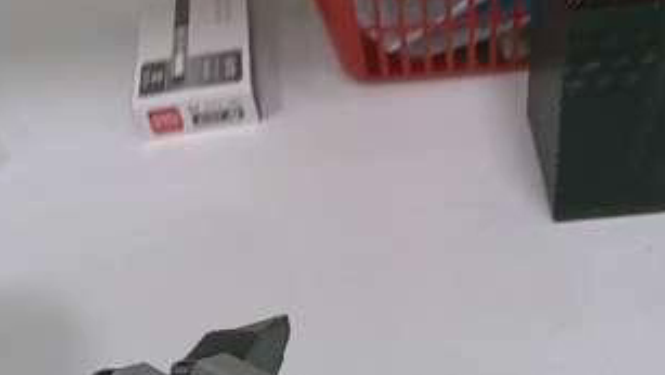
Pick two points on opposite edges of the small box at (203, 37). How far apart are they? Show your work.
Actual size ≈ 5.6 cm
Edge pixels: (139, 45), (249, 33)
Size in the image = √((249 − 139)² + (45 − 33)²) = 111 px
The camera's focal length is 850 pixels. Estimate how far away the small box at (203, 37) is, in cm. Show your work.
Depth = focal length × actual size ÷ size in the image = 850 × 5.6 ÷ 111 = 42.9 cm
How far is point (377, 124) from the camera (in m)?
0.416
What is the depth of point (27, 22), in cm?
49.2
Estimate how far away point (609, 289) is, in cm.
34.1
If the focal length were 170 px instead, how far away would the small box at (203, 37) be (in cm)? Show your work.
Depth = focal length × actual size ÷ size in the image = 170 × 5.6 ÷ 111 = 8.6 cm
